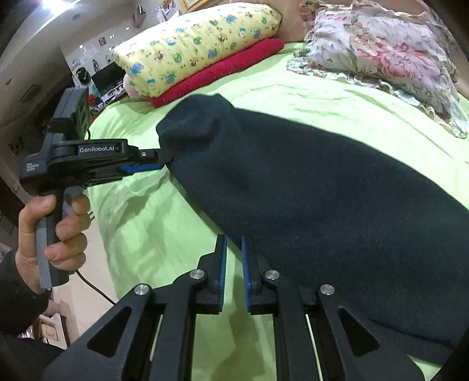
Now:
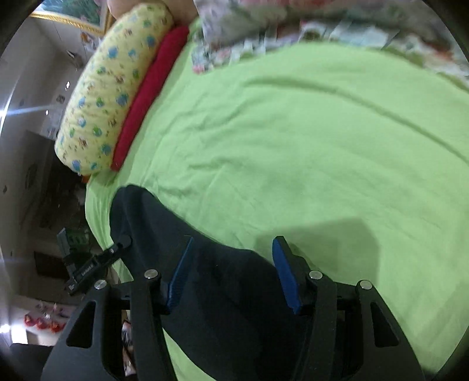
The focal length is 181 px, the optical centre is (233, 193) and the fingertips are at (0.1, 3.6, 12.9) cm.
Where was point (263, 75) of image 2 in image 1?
[357, 91]
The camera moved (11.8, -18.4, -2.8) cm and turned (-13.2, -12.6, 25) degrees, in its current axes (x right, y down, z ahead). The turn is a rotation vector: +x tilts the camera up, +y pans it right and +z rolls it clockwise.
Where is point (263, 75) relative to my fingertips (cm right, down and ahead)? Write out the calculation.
Match in image 1: (357, 91)
Lens distortion: too large to triangulate
Depth by eye ≈ 15.9 cm
Right of the camera ≈ 3.1 cm
Down from the camera ≈ -12.4 cm
From the fingertips = (right, down, depth) - fingertips = (3.1, -12.4, 15.9) - (0.1, 3.6, 12.9) = (3.0, -16.0, 3.0) cm
Is that point where the fingertips would close? no
